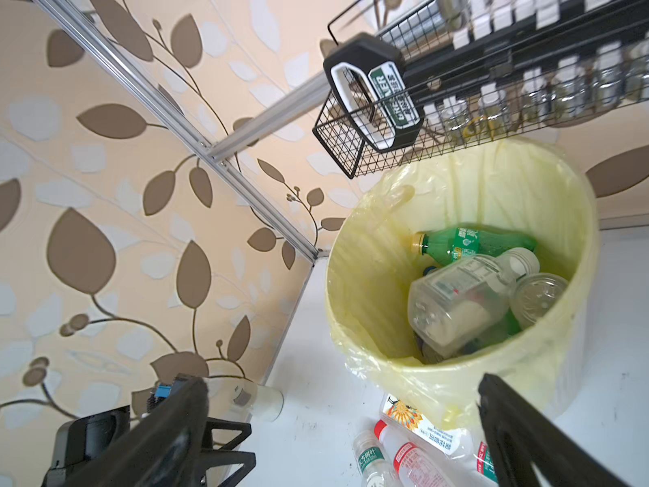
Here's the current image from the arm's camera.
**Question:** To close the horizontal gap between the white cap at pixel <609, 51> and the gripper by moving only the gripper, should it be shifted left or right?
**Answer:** Right.

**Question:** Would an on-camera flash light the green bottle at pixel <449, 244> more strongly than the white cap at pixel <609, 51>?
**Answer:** No.

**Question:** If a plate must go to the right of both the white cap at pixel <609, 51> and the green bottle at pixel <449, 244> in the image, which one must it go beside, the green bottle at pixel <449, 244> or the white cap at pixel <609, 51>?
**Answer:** The white cap.

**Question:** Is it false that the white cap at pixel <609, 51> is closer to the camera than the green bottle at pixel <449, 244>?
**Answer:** No.

